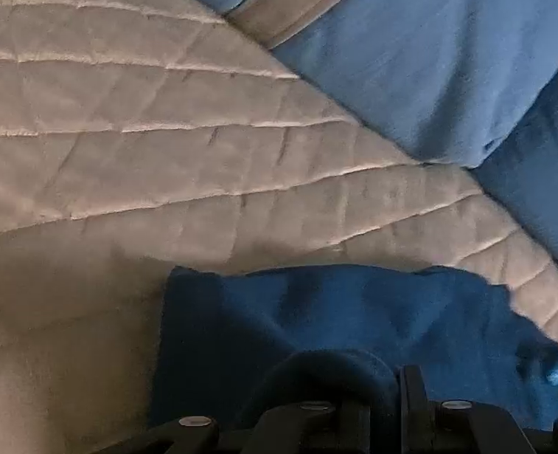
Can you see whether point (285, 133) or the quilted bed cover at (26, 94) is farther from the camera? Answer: point (285, 133)
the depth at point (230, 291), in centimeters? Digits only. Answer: 19.3
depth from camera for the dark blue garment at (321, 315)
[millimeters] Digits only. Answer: 217
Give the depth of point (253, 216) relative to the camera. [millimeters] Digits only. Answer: 263
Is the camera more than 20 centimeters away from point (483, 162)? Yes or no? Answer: yes
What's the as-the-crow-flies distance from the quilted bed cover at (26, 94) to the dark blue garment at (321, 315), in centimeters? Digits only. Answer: 16.0
